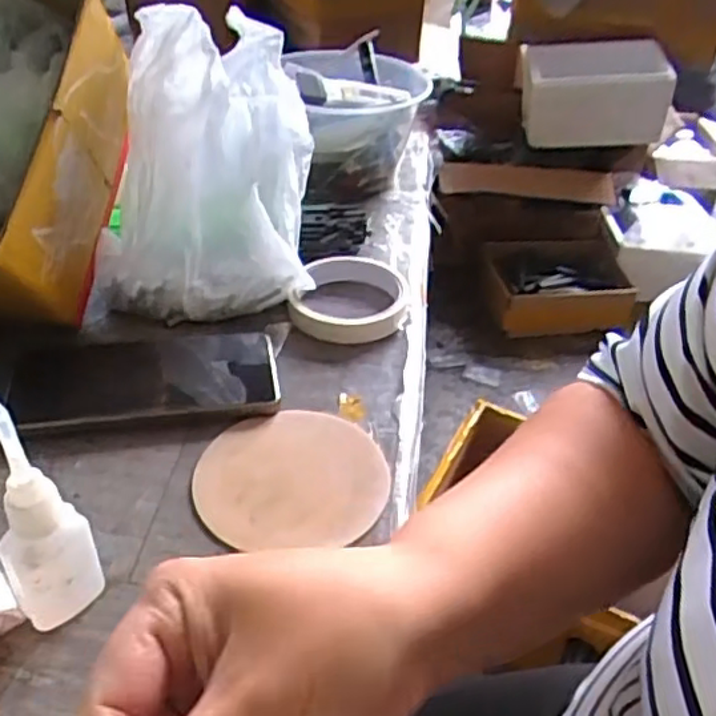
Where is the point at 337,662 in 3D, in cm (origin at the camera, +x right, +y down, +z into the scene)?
(-0.6, 8.4, 20.4)

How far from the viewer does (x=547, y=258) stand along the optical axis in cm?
173.0

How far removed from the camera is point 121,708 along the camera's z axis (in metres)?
0.197

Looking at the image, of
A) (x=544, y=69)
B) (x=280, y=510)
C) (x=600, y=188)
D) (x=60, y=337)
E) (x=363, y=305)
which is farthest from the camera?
(x=600, y=188)

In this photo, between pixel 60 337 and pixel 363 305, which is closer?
pixel 60 337

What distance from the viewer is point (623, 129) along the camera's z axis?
5.258 ft

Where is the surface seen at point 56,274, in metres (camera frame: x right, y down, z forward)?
(-0.187, -0.052, 0.460)

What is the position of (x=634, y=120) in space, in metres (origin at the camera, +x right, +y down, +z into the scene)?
(0.594, -0.511, 1.597)

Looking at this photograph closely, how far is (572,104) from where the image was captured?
1.488 meters

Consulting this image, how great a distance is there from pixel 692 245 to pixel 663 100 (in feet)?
1.137

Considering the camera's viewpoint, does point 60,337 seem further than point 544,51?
No

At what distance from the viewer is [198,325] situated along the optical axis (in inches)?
20.72

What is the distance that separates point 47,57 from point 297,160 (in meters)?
0.200

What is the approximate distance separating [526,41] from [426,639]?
1643mm

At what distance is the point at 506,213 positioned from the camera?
1761mm

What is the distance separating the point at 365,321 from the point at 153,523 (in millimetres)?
200

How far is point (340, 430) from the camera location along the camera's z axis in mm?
450

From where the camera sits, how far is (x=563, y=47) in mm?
1494

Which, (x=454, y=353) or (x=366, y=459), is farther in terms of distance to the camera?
(x=454, y=353)

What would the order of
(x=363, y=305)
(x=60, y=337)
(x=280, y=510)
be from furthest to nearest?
1. (x=363, y=305)
2. (x=60, y=337)
3. (x=280, y=510)

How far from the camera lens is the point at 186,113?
19.55 inches

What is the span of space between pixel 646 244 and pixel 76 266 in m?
1.496

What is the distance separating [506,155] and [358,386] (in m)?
1.387
